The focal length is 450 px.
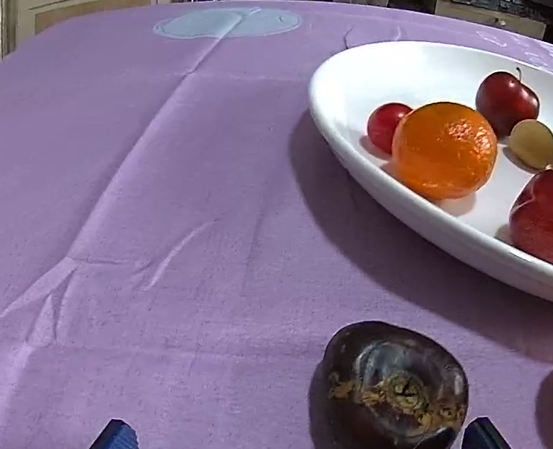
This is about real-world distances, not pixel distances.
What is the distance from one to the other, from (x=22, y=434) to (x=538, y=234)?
19.7 cm

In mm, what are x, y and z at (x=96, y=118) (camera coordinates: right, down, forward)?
(-122, -76, 283)

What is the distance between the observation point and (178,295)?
0.536 ft

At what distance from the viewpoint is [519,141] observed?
0.225 meters

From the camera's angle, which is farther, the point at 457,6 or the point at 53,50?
the point at 457,6

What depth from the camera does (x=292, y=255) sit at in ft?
0.589

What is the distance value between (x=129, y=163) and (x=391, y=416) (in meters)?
0.190

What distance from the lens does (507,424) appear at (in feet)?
0.396

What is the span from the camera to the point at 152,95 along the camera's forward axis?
0.307 metres

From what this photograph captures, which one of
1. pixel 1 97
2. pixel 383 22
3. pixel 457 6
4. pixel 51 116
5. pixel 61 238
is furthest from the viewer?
pixel 457 6

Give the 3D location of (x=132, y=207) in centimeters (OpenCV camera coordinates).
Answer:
(-6.8, -1.0, 20.5)

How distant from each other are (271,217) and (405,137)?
0.224 feet

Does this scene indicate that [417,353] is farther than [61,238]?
No

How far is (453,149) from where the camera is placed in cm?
17.2

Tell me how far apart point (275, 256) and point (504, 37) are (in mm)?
536

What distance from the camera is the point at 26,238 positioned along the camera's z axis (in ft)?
0.624

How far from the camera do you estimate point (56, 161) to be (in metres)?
0.242

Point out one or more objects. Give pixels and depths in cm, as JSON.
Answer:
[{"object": "white oval plate", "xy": [416, 64], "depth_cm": 29.3}, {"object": "dark purple-brown fruit", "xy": [391, 400], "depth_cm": 10.7}]
